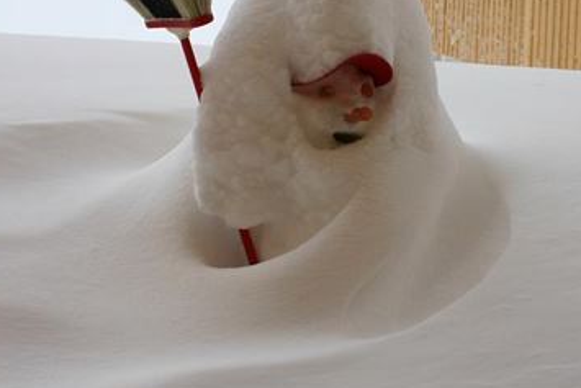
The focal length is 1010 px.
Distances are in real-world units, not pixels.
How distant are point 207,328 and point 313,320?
5.8 inches

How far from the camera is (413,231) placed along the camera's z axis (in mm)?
1569

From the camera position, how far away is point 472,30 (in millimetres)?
8093

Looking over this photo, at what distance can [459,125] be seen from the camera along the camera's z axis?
2.52m

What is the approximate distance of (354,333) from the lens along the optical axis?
1369 mm

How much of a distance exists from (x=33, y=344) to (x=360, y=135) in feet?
2.08

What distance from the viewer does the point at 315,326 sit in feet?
4.58

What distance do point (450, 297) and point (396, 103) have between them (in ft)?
1.27

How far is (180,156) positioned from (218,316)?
42cm

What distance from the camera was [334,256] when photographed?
1.50 m

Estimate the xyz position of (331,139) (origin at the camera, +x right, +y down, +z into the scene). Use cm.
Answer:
(7, -9, 167)

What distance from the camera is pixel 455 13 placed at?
831 centimetres

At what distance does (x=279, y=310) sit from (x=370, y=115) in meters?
0.39

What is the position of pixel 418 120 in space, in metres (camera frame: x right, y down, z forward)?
(0.22, -0.13, 1.71)

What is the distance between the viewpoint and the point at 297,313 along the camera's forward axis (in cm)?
143

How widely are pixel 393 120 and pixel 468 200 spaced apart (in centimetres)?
21

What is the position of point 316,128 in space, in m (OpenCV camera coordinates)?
(0.04, -0.11, 1.66)

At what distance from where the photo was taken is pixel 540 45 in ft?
23.6
